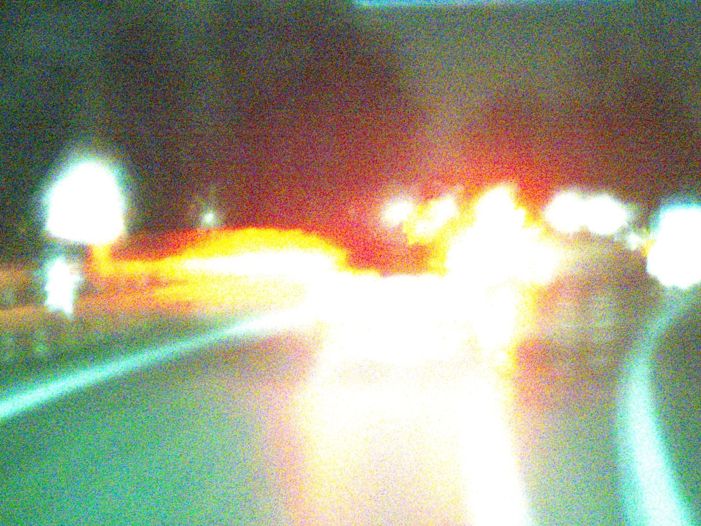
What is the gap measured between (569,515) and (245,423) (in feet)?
14.3

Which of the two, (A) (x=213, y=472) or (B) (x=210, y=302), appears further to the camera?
(B) (x=210, y=302)

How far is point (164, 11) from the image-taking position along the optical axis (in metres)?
29.0

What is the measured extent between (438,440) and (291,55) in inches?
546

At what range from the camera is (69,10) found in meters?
24.6

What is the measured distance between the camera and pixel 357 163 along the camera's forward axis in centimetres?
2504

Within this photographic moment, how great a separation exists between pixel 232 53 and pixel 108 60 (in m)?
1.98

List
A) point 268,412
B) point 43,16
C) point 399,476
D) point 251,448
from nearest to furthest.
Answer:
point 399,476, point 251,448, point 268,412, point 43,16

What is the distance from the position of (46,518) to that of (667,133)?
58.4ft

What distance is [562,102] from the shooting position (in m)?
24.8

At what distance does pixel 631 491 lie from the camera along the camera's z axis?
31.7 ft

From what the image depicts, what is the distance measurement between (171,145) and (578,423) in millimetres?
13381

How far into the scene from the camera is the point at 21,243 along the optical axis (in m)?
24.8

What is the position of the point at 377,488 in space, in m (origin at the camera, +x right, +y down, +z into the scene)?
(0.17, 1.40, 9.80)

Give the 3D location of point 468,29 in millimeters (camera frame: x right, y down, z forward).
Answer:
(1859, -3659, 24668)

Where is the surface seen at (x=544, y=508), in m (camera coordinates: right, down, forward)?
(1.11, 1.39, 8.93)

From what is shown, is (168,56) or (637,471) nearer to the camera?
(637,471)

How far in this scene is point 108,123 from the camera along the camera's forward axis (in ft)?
81.9

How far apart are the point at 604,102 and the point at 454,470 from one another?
15.4 meters

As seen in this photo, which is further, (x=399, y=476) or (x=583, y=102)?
(x=583, y=102)

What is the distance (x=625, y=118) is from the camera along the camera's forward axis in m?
24.8

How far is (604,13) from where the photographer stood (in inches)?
967

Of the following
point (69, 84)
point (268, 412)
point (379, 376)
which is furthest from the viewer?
point (69, 84)
